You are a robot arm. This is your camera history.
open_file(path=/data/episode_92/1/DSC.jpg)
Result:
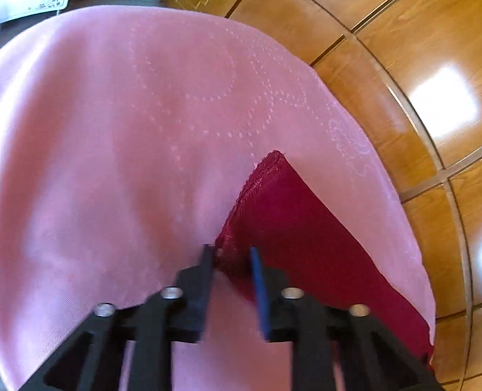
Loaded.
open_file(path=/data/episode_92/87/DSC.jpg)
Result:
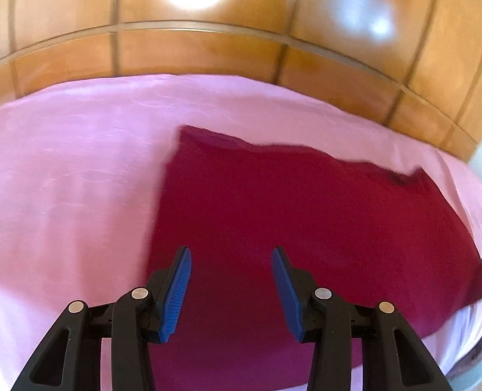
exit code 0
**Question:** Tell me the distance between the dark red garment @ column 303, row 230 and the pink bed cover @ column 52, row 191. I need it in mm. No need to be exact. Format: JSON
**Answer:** {"answer_mm": 269}

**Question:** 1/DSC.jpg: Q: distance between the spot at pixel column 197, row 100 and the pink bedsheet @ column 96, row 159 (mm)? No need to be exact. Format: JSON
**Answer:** {"answer_mm": 92}

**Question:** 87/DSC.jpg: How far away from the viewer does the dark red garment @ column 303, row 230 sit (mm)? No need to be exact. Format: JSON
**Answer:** {"answer_mm": 195}

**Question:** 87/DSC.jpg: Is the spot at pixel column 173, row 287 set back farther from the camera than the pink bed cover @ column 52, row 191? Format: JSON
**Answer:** {"answer": false}

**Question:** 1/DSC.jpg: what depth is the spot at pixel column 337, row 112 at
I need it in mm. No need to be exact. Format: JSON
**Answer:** {"answer_mm": 353}

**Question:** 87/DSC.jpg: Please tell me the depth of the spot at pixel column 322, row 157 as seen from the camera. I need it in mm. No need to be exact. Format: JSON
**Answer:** {"answer_mm": 253}

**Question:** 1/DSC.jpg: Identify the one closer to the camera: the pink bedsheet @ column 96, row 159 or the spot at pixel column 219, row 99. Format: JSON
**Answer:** {"answer": "pink bedsheet @ column 96, row 159"}

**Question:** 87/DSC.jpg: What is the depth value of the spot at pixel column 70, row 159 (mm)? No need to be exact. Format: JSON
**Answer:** {"answer_mm": 214}

